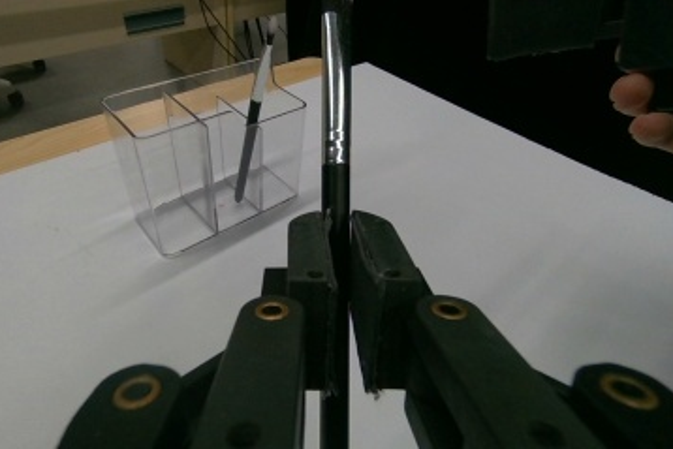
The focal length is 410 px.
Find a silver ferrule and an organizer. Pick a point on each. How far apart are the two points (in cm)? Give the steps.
Silver ferrule: at (335, 61), depth ≈ 9.2 cm
Organizer: at (179, 109), depth ≈ 27.0 cm
Gap in the image plane ≈ 9.4 cm
Depth gap = 27.0 - 9.2 = 17.8 cm
Straight-line distance = √(gap in the image plane² + depth gap²) = √(9.4² + 17.8²) = 20.1 cm
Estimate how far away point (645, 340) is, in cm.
26.5
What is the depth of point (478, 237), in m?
0.329
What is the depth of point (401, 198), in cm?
36.2
